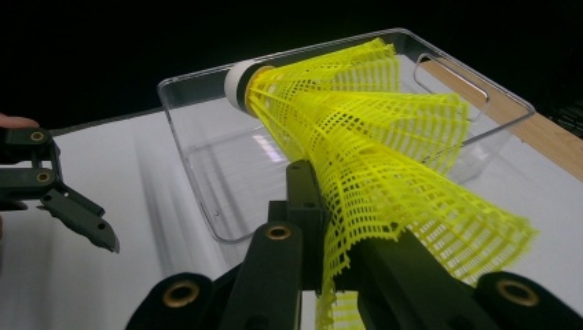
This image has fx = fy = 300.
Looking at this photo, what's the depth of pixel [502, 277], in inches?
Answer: around 2.3 in
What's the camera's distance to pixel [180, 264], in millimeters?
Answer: around 218 mm
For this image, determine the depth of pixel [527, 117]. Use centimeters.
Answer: around 22.3 cm
